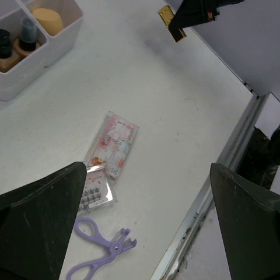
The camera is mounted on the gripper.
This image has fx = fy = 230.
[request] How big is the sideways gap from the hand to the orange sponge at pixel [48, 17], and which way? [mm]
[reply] left by 155 millimeters
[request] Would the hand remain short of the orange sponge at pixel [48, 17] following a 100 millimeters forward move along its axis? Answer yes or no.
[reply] yes
